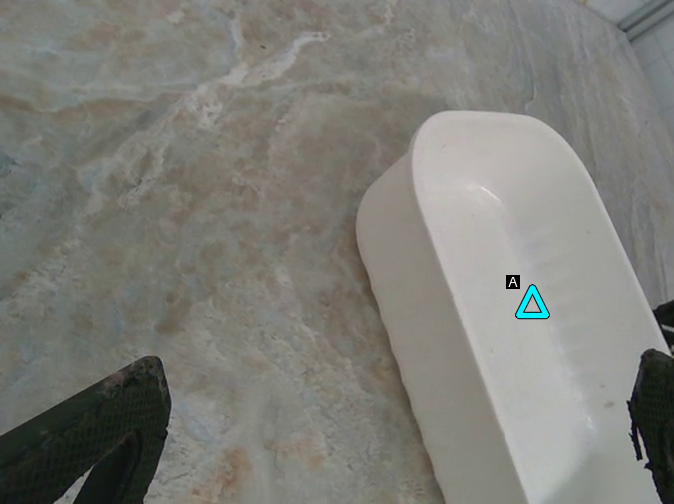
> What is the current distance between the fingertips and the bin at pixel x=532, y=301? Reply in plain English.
24.9 cm away.
